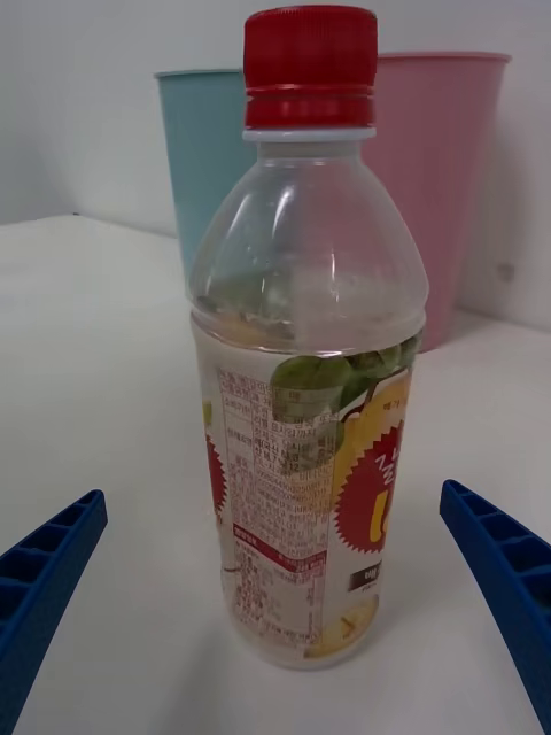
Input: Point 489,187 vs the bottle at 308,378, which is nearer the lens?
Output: Closer: the bottle at 308,378
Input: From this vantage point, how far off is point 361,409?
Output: 12.1 centimeters from the camera.
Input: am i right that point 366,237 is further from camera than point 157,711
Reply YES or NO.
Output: NO
